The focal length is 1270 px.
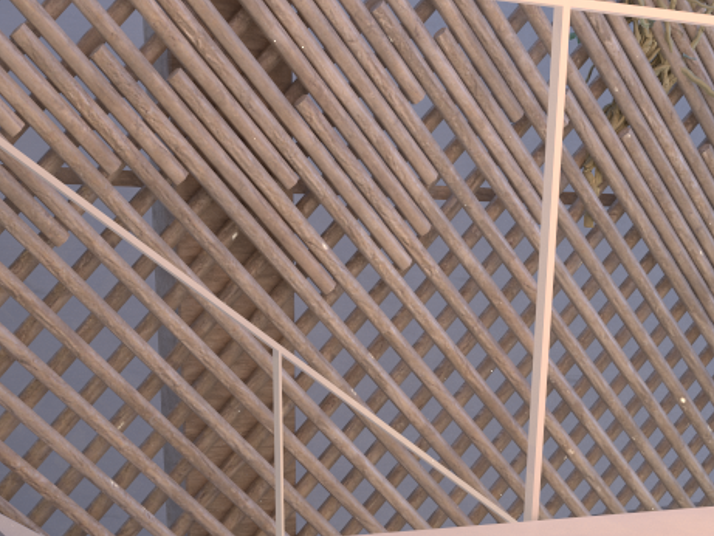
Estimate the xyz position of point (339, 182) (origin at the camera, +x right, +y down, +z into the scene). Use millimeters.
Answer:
(-29, -153, 2703)

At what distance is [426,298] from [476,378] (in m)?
0.20

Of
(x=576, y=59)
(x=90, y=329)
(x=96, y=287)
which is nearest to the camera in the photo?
(x=90, y=329)

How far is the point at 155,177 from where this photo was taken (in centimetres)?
253

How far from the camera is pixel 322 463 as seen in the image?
2789 millimetres

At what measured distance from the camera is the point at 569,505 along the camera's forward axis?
3047mm

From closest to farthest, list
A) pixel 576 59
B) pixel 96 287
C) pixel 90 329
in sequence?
pixel 90 329, pixel 576 59, pixel 96 287

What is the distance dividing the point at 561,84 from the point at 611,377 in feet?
11.7

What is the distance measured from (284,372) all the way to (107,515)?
1660 mm

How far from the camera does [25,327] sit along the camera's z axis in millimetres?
2491

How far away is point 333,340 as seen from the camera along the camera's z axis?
110 inches

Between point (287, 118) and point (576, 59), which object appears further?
point (576, 59)

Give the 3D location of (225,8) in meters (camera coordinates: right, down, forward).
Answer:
(-0.23, -0.44, 2.67)

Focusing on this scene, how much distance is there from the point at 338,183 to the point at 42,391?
70cm

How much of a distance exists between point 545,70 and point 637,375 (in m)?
1.68

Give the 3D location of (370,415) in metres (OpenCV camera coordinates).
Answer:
(0.02, 0.23, 2.10)

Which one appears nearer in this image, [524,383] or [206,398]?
[206,398]

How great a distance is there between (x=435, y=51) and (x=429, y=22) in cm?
164

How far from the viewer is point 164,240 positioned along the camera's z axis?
8.55 feet

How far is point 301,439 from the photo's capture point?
2.76 meters

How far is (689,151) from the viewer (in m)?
3.12

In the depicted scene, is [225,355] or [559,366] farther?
[559,366]

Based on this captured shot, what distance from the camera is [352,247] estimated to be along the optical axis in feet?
14.3
